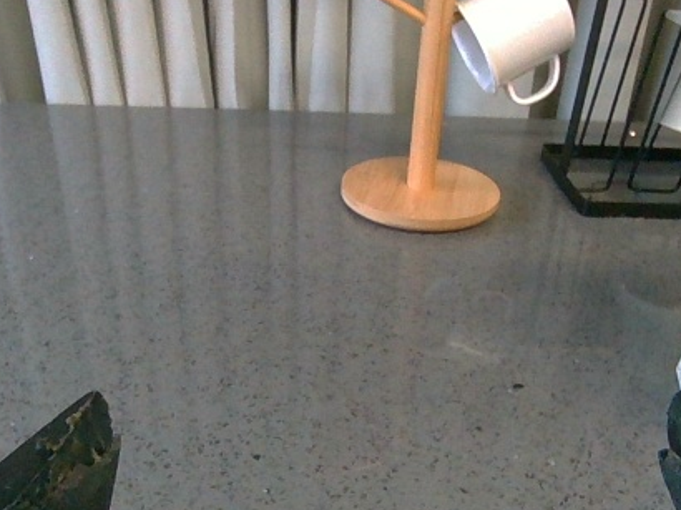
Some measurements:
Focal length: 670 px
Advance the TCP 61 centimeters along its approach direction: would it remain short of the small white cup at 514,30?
no

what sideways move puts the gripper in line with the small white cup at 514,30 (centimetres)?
right 12.5

